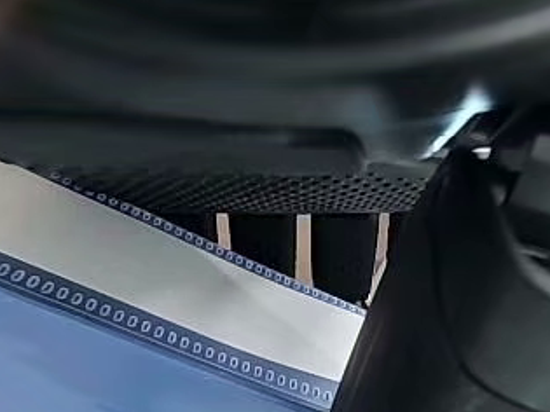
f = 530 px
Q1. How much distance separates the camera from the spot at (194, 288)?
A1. The camera's distance to the spot at (194, 288) comes out to 10.6 cm.

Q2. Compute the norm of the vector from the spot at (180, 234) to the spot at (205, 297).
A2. A straight line from the spot at (180, 234) to the spot at (205, 297) would be 1.8 cm long.

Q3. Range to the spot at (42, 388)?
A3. The range from the camera to the spot at (42, 388) is 10.5 cm.

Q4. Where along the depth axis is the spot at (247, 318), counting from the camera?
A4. The camera is separated from the spot at (247, 318) by 10.2 cm.

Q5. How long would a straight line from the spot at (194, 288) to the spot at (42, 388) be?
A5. The real-world distance between the spot at (194, 288) and the spot at (42, 388) is approximately 3.7 cm.

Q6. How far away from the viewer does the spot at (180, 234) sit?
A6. The depth of the spot at (180, 234) is 11.7 cm.

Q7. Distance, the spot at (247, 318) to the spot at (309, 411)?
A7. As the crow flies, the spot at (247, 318) to the spot at (309, 411) is 2.3 cm.

